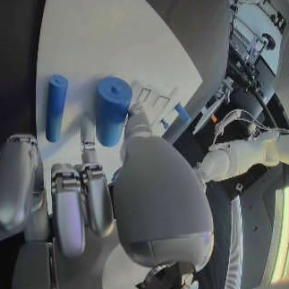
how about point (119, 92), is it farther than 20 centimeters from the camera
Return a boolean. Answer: false
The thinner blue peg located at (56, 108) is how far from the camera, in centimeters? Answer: About 7.0 centimeters from the camera.
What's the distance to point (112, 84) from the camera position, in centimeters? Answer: The depth is 10.6 centimeters.
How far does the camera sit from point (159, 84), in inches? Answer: 7.2 inches, roughly.
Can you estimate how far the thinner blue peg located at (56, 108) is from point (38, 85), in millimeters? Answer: I get 21 millimeters.
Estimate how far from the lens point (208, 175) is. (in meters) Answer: I'd say 0.400 meters.
